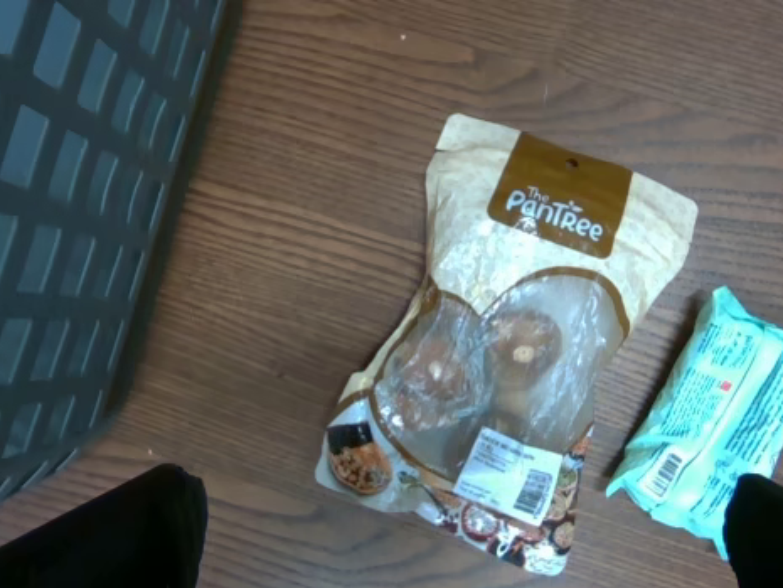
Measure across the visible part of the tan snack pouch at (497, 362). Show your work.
True span ≈ 21.9 cm
Edge pixels: (434, 523), (579, 153)
Span in pixels = √((579 − 434)² + (523 − 153)²) = 397 px
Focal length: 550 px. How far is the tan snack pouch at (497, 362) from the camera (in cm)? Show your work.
Distance from the camera = focal length × true span ÷ span in pixels = 550 × 21.9 ÷ 397 = 30.3 cm
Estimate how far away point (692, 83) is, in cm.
32.4
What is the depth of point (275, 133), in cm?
32.6
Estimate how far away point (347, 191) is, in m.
0.323
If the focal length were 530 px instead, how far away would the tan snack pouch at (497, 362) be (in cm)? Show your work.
Distance from the camera = focal length × true span ÷ span in pixels = 530 × 21.9 ÷ 397 = 29.2 cm
